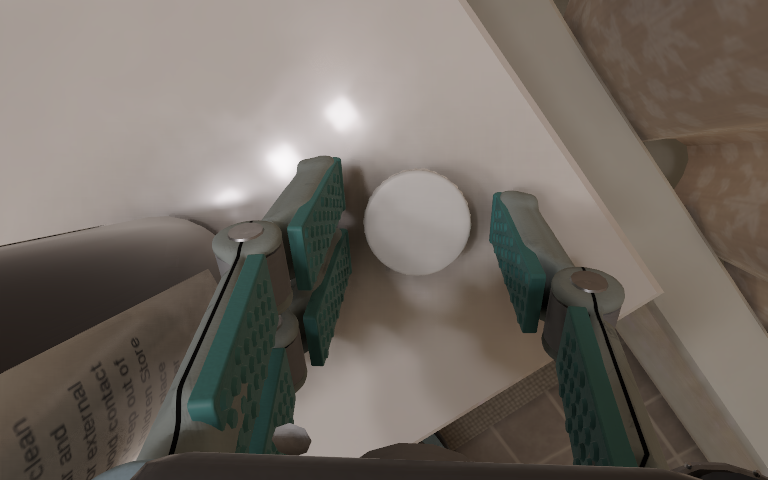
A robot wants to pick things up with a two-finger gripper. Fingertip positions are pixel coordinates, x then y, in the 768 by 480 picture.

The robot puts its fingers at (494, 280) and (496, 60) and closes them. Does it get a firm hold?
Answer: No

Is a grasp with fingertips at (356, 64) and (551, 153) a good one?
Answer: No

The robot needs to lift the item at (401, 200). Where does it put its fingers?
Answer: [[341, 212], [496, 215]]

